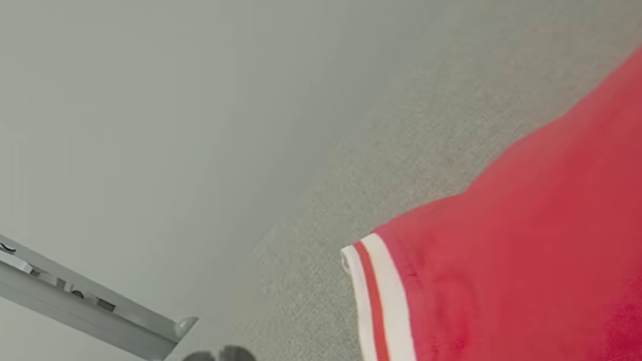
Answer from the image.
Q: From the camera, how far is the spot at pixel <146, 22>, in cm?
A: 61.3 cm
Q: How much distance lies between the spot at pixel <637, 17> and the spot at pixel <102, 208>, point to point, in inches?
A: 21.7 in
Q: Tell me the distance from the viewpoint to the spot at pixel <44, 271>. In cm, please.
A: 68.9 cm
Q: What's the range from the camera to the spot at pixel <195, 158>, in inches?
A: 26.9 in
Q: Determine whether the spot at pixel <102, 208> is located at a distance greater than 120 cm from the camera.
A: nope
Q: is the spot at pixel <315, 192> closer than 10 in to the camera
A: nope
